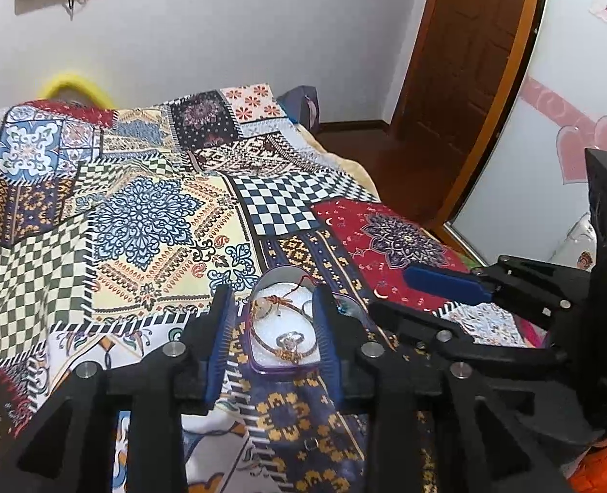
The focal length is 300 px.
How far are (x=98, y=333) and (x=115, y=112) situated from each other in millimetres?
588

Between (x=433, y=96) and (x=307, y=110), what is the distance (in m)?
0.971

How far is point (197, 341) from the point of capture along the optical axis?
3.35 inches

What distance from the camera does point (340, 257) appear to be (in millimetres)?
322

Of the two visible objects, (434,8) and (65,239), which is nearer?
(65,239)

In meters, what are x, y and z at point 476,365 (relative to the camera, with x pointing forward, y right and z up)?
(0.105, 0.075, -0.052)

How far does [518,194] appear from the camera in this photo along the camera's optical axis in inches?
36.35

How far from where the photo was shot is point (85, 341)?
0.600 feet

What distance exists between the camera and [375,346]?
0.277 feet

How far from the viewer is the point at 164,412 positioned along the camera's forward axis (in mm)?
56

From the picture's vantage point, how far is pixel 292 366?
20.7cm

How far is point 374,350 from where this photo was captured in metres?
0.082

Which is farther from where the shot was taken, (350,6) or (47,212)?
(350,6)

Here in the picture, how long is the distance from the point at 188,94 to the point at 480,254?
5.044 feet

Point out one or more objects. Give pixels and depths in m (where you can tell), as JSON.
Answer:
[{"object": "purple heart-shaped jewelry box", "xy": [274, 368], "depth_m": 0.204}, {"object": "patterned bedspread", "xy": [148, 216], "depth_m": 0.287}, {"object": "red-brown cord bracelet", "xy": [268, 333]}, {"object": "wooden door", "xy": [467, 27], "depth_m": 1.233}]

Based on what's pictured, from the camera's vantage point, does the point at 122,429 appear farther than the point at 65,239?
No

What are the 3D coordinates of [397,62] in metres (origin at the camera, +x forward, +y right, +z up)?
(1.757, 0.706, 1.289)

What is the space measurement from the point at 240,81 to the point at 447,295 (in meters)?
1.480
